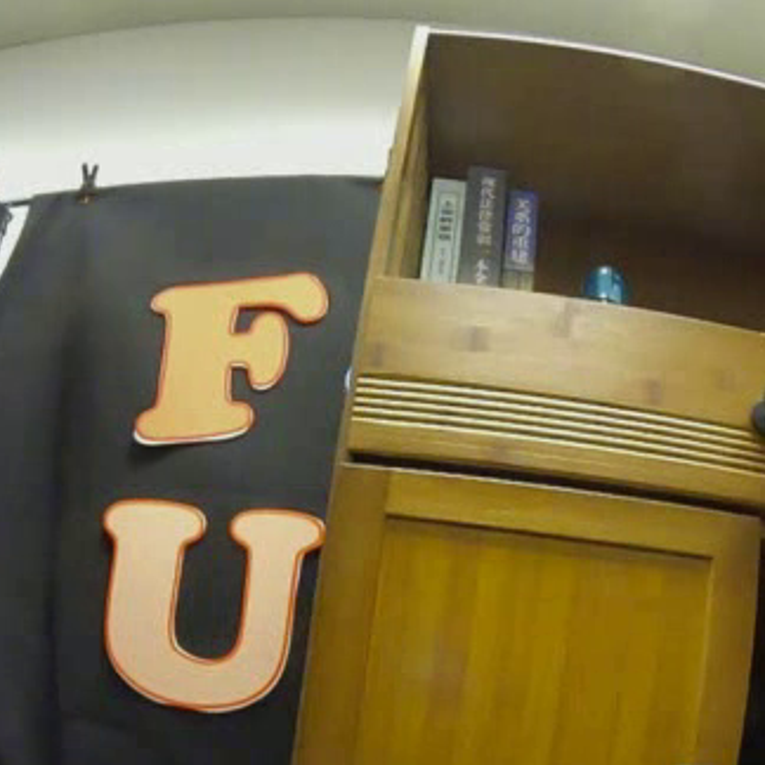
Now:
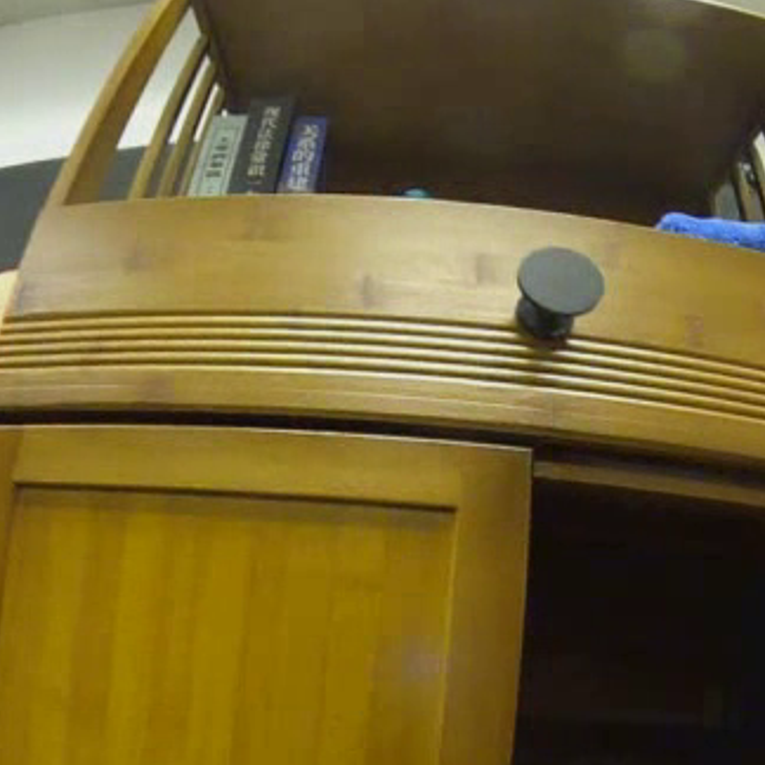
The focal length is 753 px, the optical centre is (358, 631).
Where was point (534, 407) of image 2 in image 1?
[761, 488]
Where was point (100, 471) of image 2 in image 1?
[460, 511]
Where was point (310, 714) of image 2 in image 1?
[613, 699]
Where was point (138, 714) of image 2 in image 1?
[486, 697]
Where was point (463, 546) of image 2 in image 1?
[716, 584]
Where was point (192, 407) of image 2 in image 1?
[528, 468]
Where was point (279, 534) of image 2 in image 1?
[596, 569]
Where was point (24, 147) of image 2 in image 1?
[176, 162]
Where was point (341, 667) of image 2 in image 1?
[635, 666]
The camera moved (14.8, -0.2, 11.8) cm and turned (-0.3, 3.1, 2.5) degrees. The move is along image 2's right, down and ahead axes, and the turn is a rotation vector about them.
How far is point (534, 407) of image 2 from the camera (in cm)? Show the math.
Same point in image 1: (761, 488)
Lens distortion: too large to triangulate
Estimated depth: about 31.3 cm
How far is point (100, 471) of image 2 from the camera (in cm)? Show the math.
Same point in image 1: (460, 511)
Lens distortion: too large to triangulate
Estimated depth: about 31.7 cm
